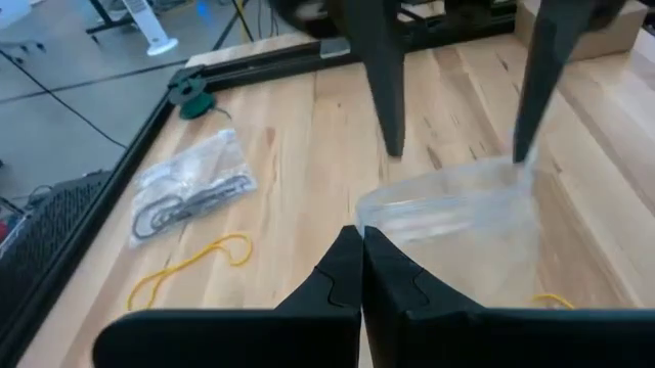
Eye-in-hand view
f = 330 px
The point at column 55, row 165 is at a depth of 2.15 meters.
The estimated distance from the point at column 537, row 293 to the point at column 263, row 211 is 0.27 meters.
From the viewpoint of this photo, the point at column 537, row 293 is 0.25 meters away.
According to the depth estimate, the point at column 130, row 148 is 0.51 meters from the camera.
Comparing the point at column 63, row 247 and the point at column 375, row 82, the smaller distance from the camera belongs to the point at column 375, row 82.
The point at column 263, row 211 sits 0.38 meters from the camera.
